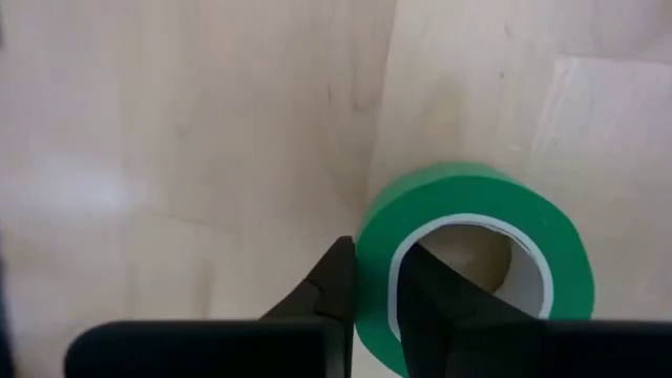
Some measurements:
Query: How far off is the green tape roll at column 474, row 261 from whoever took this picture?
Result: 11.2 centimetres
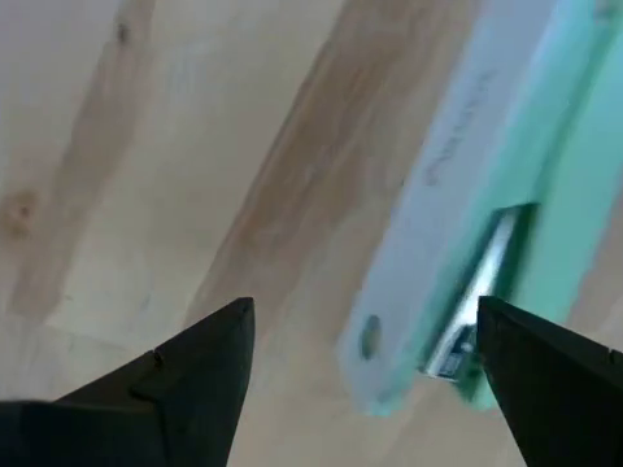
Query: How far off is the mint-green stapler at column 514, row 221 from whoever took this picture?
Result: 11.0 centimetres
